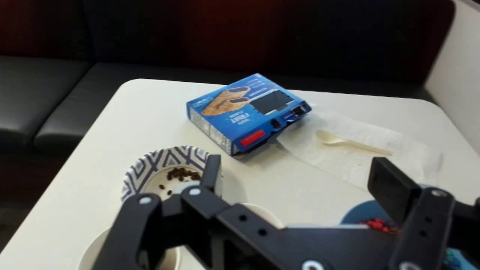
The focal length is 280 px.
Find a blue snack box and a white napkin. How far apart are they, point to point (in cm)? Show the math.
Blue snack box: at (245, 111), depth ≈ 52.4 cm
White napkin: at (344, 160), depth ≈ 50.1 cm
Gap across the image ≈ 20.1 cm
Depth gap = 52.4 - 50.1 = 2.3 cm
Distance = √(gap across the image² + depth gap²) = √(20.1² + 2.3²) = 20.2 cm
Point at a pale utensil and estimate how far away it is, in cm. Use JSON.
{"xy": [329, 139], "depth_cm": 53.4}
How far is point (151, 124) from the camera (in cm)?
54.4
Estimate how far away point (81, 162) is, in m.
0.466
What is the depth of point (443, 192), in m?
0.115
